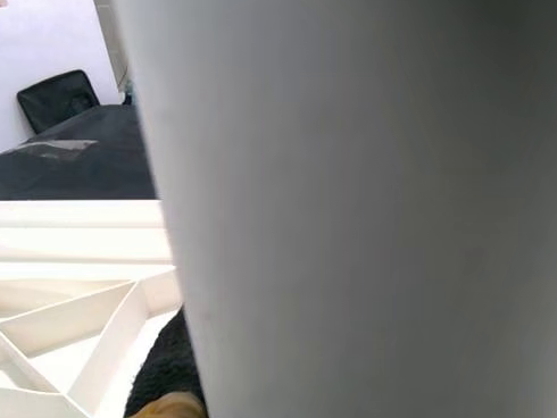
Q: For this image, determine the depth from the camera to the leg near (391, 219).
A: About 4.6cm.
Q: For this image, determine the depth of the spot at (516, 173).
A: About 4.4cm.
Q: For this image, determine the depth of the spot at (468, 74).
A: About 4.2cm.
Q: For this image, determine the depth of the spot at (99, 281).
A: About 38.6cm.
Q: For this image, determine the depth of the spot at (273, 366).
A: About 5.9cm.
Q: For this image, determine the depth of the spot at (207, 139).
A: About 5.0cm.
